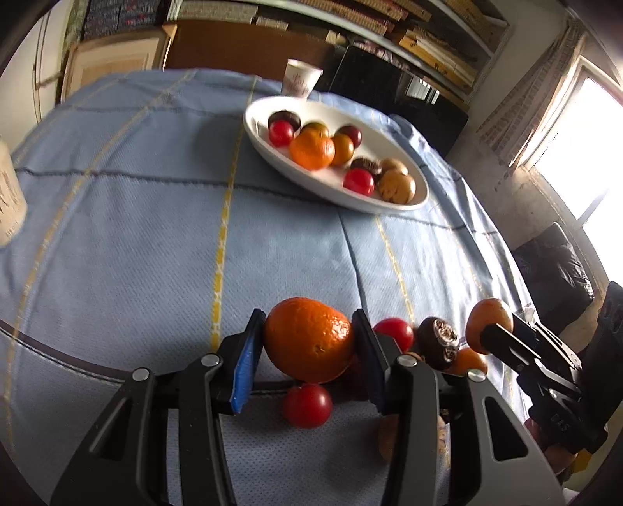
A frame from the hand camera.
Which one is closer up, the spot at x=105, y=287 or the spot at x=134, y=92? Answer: spot at x=105, y=287
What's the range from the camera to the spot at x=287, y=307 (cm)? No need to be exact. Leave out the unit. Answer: 11
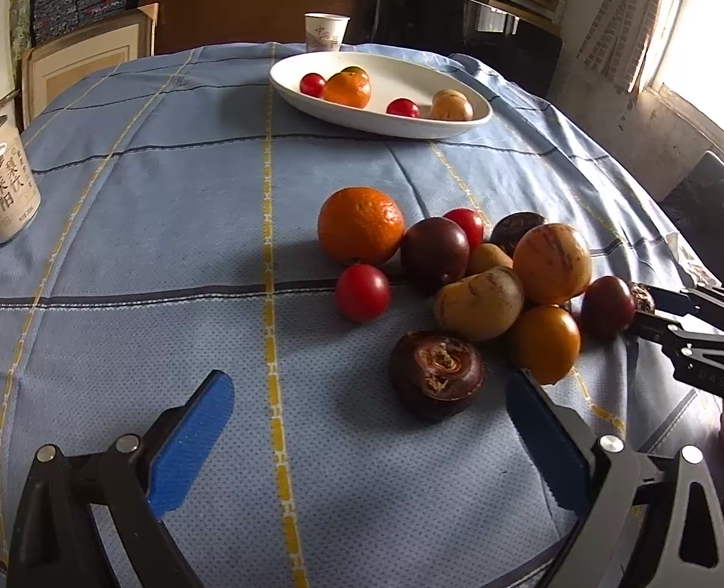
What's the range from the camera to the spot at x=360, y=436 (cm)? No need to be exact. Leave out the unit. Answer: 13
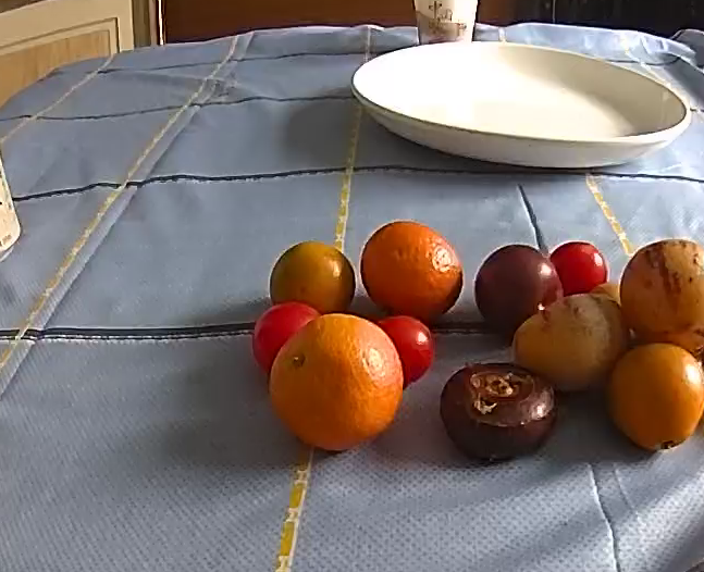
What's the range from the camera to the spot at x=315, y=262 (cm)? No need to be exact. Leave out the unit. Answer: 29
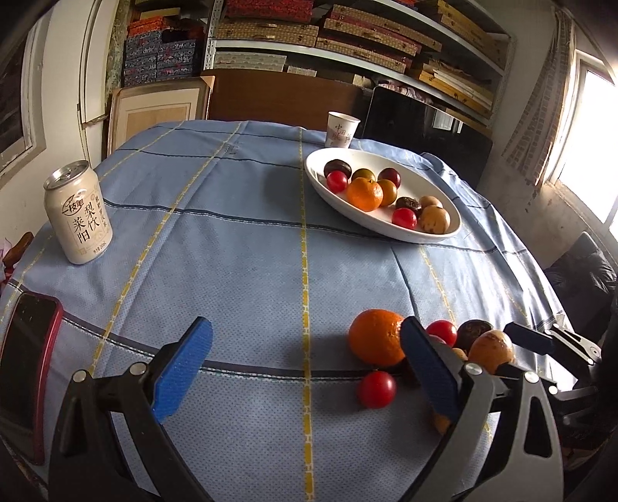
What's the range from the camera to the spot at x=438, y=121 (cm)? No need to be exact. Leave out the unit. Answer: 110
